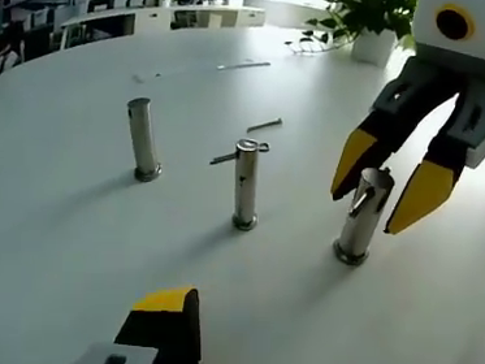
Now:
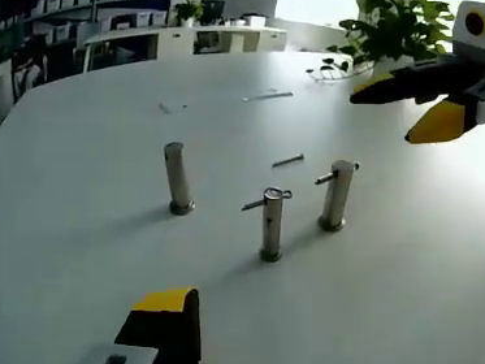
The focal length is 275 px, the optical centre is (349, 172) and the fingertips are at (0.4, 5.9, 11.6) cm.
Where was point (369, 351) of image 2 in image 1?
[361, 336]
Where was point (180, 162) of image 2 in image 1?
[146, 121]
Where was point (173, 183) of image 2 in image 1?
[138, 146]
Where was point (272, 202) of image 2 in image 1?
[245, 154]
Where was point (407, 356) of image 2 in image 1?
[403, 343]
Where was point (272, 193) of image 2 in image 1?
[246, 144]
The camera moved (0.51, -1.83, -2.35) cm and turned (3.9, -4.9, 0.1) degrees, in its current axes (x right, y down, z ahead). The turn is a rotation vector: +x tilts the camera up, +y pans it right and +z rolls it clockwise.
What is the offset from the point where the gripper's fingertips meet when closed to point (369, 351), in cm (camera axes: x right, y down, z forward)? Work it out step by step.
Same point in image 1: (361, 336)
Lens distortion: too large to triangulate
Estimated depth: about 15.5 cm
Right of the camera: about 1.4 cm
Down from the camera: about 11.9 cm
From the fingertips = (right, down, depth) - fingertips = (1.4, 11.9, 15.5) - (0.4, 5.9, 11.6) = (1.0, 6.0, 3.9) cm
Between the fingers? no
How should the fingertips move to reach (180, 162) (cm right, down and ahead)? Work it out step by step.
Same point in image 1: (146, 121)
Lens distortion: too large to triangulate
Estimated depth: about 20.1 cm
Right of the camera: about -14.3 cm
Down from the camera: about -0.8 cm
From the fingertips = (right, down, depth) - fingertips = (-14.3, -0.8, 20.1) - (0.4, 5.9, 11.6) = (-14.7, -6.7, 8.5) cm
Between the fingers? no
